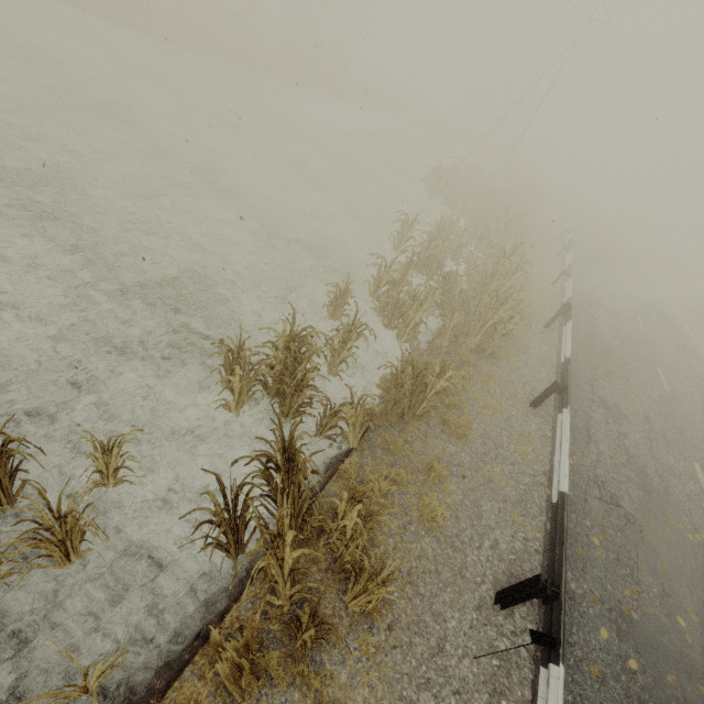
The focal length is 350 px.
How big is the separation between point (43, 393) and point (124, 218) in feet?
18.6

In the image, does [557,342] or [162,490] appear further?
[557,342]

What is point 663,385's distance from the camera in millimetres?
12102

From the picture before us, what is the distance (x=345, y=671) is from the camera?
12.7 ft

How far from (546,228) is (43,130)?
26.4 metres

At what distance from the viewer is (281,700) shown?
356 centimetres

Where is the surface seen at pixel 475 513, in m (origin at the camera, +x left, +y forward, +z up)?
(-2.10, 5.98, -2.74)

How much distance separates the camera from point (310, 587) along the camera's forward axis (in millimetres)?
4352

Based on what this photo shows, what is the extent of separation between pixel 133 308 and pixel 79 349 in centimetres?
138

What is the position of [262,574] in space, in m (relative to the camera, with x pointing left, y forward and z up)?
(1.12, 4.41, -2.79)

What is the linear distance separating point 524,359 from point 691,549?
5319mm

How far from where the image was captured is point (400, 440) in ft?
19.6

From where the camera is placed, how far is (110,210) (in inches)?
354

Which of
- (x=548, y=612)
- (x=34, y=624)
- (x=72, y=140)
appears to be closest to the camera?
(x=34, y=624)

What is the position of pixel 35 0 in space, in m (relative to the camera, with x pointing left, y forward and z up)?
(17.98, 20.02, 19.98)

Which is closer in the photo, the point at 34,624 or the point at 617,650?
the point at 34,624

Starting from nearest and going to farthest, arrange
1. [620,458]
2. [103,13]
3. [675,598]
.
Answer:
[675,598]
[620,458]
[103,13]

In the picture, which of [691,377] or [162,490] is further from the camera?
[691,377]

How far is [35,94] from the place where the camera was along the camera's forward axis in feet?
39.2

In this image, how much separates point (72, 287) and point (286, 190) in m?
9.77

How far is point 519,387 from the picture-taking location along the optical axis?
30.2 ft

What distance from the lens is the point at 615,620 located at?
5.27 m
